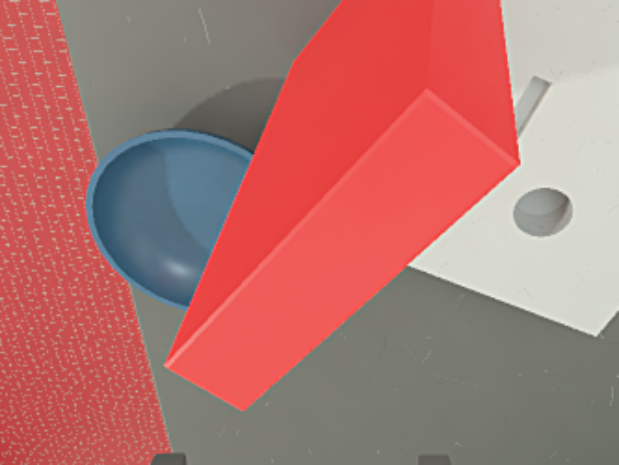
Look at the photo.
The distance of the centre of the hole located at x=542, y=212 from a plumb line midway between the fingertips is 3.4 inches.
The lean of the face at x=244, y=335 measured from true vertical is 90°.
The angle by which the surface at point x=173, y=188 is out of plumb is 90°.
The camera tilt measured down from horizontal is 53°.
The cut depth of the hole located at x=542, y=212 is 0.6 inches.
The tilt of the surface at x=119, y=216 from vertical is 42°.
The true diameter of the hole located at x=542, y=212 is 0.9 inches.
